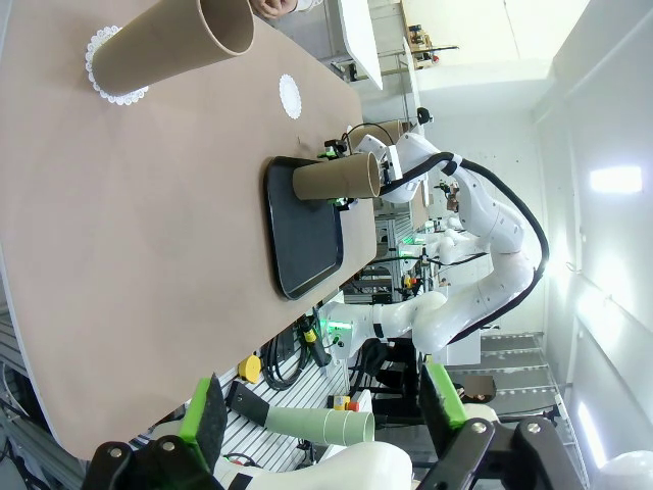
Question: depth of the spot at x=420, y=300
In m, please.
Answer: 1.12

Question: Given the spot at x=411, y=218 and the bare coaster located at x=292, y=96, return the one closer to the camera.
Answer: bare coaster located at x=292, y=96

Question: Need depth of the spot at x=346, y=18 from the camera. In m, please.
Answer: 1.27

